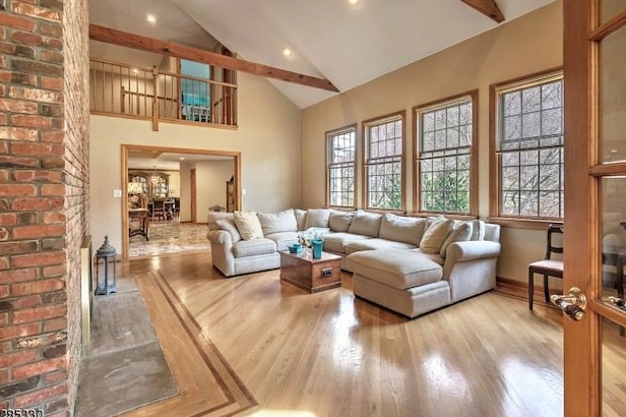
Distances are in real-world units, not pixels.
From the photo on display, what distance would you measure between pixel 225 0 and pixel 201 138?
98.5 inches

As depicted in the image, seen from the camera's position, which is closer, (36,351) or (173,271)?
(36,351)

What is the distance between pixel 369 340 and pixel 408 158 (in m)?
3.30

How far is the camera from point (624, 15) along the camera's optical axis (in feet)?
2.48

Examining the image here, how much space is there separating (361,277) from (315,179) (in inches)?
166

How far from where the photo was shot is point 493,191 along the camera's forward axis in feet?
13.3

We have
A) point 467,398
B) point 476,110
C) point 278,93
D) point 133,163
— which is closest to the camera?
point 467,398

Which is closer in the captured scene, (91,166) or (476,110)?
(476,110)

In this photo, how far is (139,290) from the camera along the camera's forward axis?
3.92m

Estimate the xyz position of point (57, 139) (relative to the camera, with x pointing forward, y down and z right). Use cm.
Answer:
(148, -31, -116)

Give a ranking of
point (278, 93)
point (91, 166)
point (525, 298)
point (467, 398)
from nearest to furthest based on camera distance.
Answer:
point (467, 398) → point (525, 298) → point (91, 166) → point (278, 93)

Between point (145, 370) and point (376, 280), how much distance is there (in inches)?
82.1

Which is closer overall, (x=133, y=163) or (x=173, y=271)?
(x=173, y=271)

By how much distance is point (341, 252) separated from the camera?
15.8 ft

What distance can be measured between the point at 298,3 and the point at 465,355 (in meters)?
5.12

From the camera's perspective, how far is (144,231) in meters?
7.78

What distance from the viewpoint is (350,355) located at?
2.35m

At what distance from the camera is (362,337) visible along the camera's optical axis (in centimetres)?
264

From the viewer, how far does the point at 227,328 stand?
2842mm

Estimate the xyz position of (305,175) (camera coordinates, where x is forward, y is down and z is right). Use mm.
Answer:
(7789, -793, -178)

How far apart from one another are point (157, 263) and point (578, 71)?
5634 mm

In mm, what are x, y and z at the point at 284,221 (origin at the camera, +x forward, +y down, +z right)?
(5546, 215, -490)

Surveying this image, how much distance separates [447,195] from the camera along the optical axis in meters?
4.64
